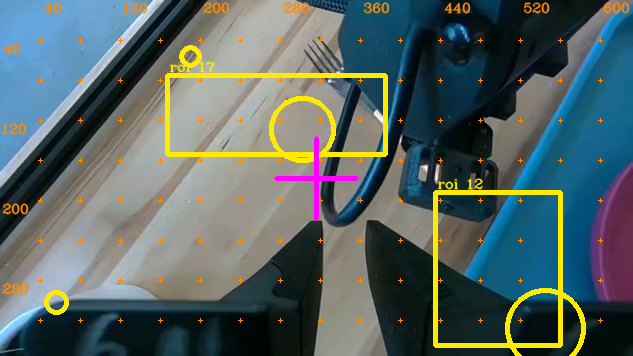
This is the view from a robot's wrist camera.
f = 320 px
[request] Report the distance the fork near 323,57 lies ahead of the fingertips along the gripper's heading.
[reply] 25.2 cm.
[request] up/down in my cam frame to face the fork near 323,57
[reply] Up.
